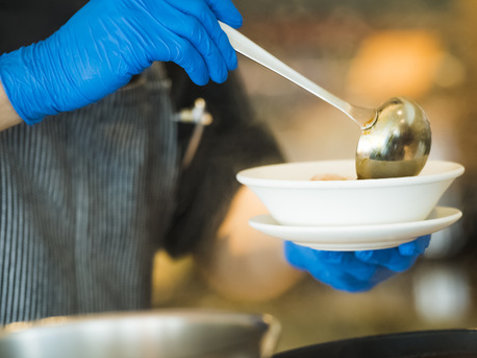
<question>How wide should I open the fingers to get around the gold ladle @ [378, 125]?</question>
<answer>0.070 m</answer>
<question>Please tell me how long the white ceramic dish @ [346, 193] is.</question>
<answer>0.151 m</answer>
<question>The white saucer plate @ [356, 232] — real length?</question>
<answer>0.155 m</answer>
